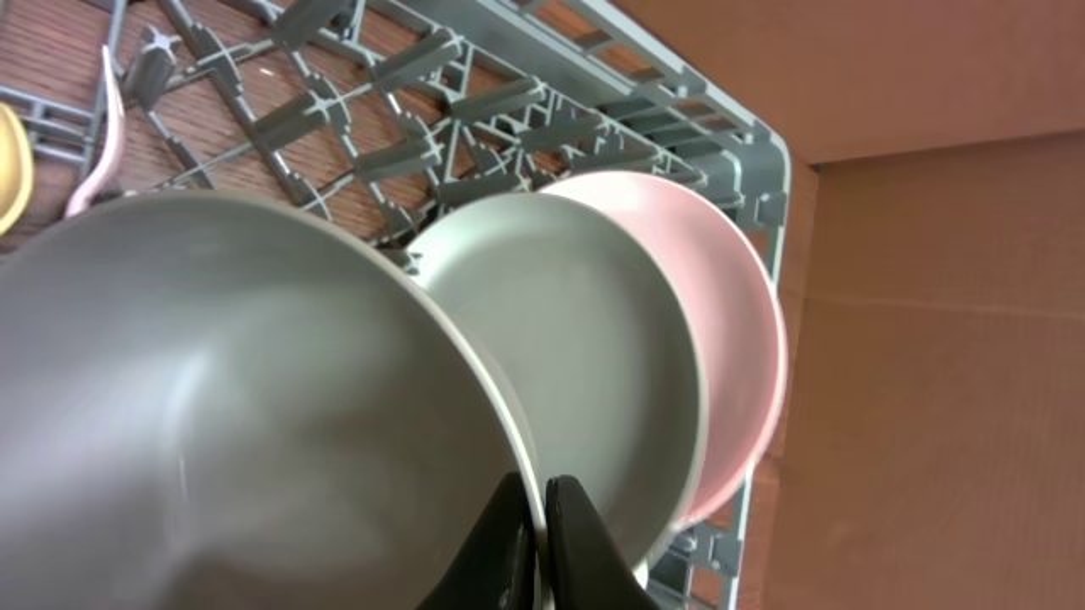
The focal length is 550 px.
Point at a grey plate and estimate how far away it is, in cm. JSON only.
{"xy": [548, 285], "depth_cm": 26.0}
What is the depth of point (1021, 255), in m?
0.559
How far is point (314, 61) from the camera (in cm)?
29.0
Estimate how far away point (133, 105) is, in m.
0.239
